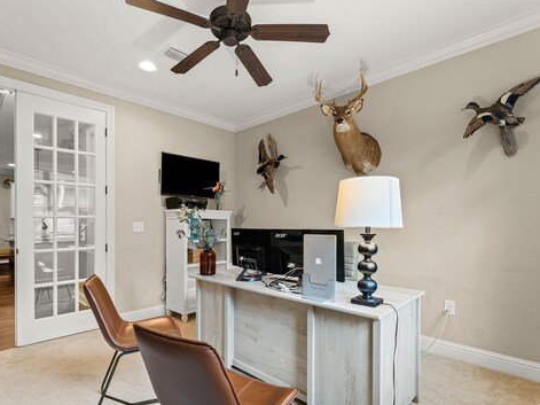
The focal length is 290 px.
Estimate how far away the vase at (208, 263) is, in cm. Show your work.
Opposite edges: (208, 248), (208, 275)
Real size: about 23.1 cm
Apparent size = 275 - 248 = 27 px
Depth = focal length * real size / apparent size = 290 * 23.1 / 27 = 248.1 cm
